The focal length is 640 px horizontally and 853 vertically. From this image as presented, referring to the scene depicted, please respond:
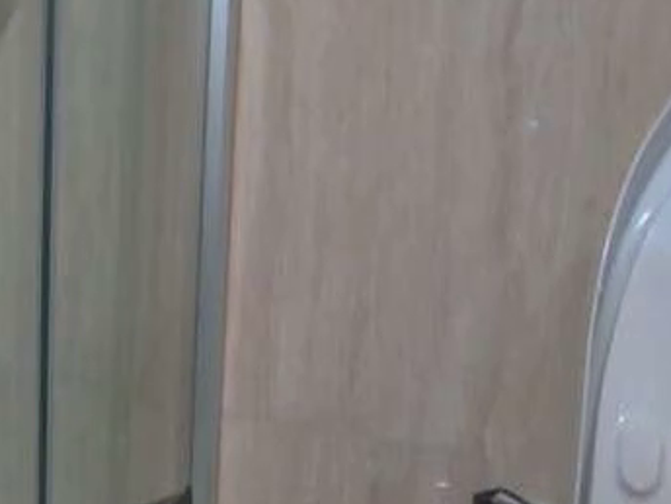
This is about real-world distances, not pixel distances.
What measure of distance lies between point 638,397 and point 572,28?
429 mm

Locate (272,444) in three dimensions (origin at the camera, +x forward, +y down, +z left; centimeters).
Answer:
(87.1, 20.2, 9.0)

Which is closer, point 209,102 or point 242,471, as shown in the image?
point 209,102

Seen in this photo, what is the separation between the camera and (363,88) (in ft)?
2.762

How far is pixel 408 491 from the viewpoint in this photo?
0.850 meters

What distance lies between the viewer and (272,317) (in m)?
0.864

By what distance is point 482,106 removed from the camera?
0.828 metres

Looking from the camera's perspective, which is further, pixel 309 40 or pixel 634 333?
pixel 309 40

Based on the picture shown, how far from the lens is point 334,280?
852 millimetres

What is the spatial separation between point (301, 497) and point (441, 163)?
0.391 metres

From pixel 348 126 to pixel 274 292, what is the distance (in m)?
0.193

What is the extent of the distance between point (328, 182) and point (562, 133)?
0.300 meters

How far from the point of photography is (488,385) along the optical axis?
32.76 inches

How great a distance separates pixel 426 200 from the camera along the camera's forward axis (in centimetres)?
83.8

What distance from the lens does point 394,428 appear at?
849 millimetres

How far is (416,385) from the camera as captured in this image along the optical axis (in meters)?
0.845

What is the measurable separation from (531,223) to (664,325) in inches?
12.19

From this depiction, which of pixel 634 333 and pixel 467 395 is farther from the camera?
pixel 467 395

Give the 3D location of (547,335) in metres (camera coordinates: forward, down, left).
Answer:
(0.817, 0.081, -0.270)

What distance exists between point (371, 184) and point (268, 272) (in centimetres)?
16.5

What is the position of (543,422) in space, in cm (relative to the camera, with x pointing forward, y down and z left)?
(81.1, 16.5, -26.6)

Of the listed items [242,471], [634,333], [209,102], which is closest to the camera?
[634,333]

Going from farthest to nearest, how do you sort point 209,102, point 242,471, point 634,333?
point 242,471 → point 209,102 → point 634,333
